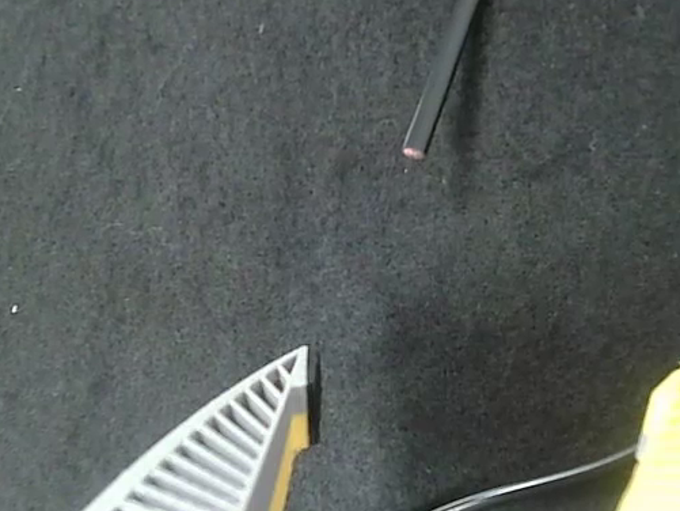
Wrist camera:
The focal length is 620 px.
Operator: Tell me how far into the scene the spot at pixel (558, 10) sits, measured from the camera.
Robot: around 140 millimeters
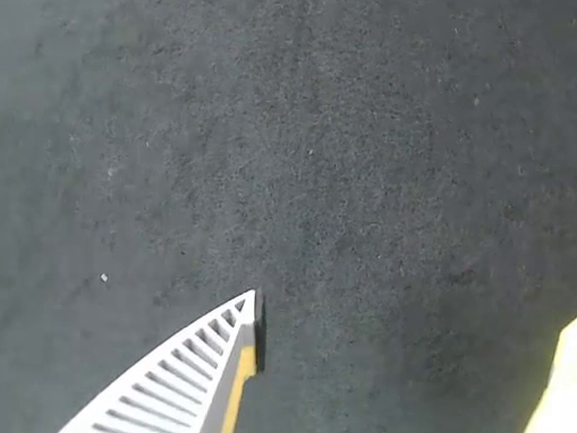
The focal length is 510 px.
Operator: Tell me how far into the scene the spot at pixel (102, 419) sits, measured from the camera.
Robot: around 85 millimeters
